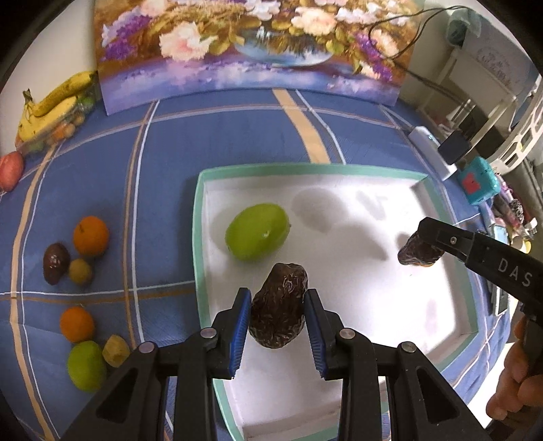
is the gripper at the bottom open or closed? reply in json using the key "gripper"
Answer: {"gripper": "partly open, with something between its fingers"}
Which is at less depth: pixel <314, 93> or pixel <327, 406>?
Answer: pixel <327, 406>
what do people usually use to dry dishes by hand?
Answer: a dish towel
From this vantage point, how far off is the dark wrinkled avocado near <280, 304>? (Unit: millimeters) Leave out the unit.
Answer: 108
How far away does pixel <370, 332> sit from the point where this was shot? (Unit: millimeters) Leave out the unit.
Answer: 160
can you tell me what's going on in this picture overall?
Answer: a black gripper is around a dark wrinkled fruit over a white tray with a green rim, and there's a green fruit in the tray too. more fruit is scattered on a blue striped tablecloth to the left, with bananas in the corner. on the right, a hand is holding a black tool near another dark fruit.
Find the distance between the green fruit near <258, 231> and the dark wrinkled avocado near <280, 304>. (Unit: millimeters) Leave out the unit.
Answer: 56
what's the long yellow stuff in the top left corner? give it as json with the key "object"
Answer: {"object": "bananas"}
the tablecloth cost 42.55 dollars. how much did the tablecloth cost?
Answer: 42.55 dollars
